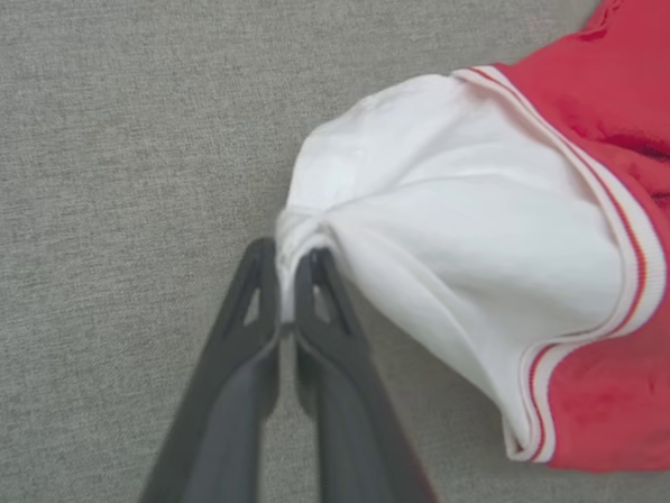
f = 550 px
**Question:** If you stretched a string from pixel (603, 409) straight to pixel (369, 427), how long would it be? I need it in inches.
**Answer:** Looks like 7 inches.

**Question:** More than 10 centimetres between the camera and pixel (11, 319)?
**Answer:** Yes.

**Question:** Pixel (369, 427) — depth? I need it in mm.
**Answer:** Maybe 69 millimetres.

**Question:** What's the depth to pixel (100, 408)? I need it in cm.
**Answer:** The depth is 17 centimetres.

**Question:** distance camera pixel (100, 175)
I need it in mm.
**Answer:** The camera is 180 millimetres from pixel (100, 175).

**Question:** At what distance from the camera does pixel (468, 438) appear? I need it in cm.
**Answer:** Roughly 20 centimetres from the viewpoint.

